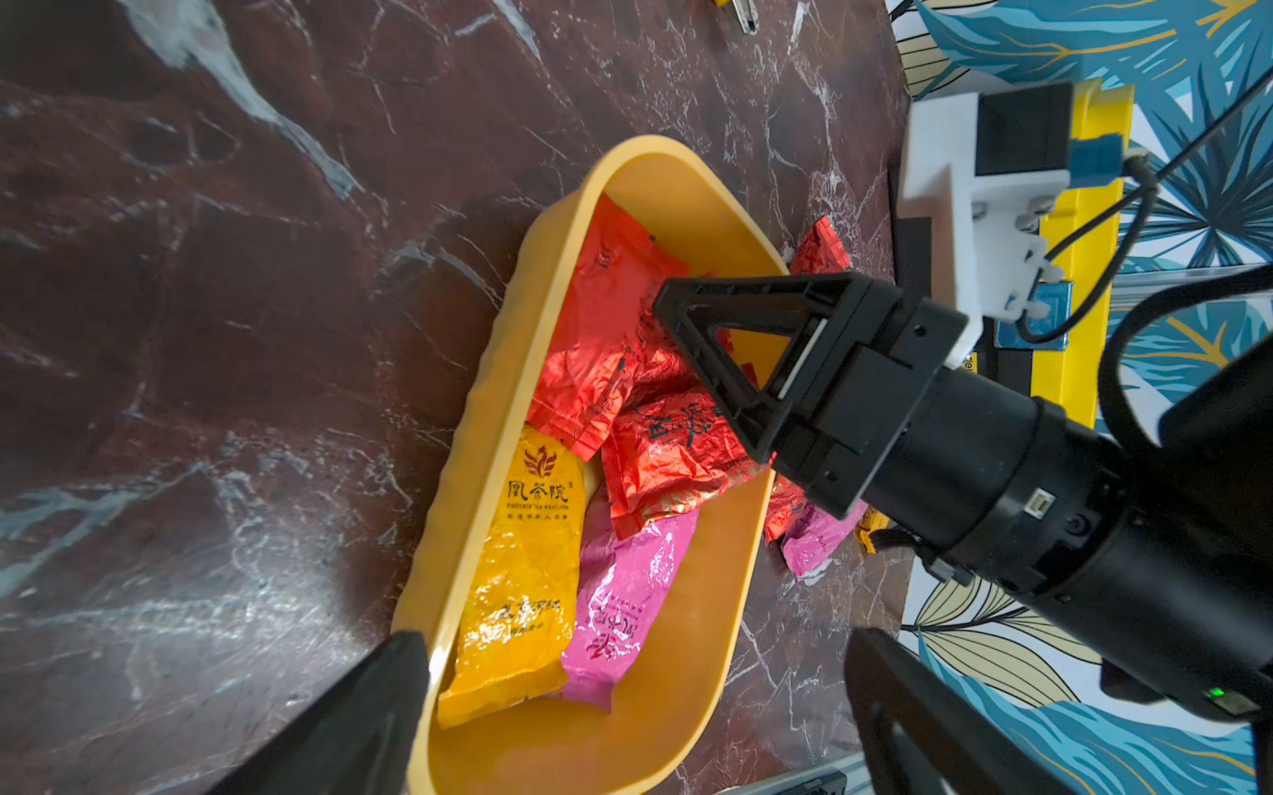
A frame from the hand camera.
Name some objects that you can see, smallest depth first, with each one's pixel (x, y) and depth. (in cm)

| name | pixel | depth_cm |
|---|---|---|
| yellow foil packet | [518, 619] | 17.3 |
| red foil packet | [595, 356] | 18.2 |
| red foil packet | [669, 455] | 20.5 |
| pink foil packet | [624, 585] | 22.1 |
| yellow plastic bin | [664, 702] | 23.4 |

